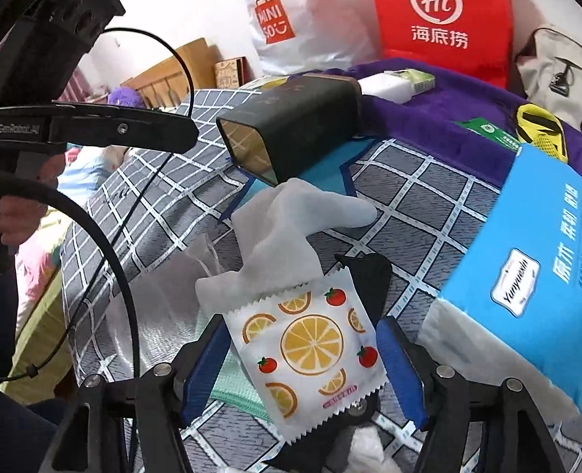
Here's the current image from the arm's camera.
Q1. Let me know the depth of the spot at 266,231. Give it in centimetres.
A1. 12.0 cm

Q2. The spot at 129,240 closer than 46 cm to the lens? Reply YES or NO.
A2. YES

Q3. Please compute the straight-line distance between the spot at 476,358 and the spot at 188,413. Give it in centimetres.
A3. 10.5 cm

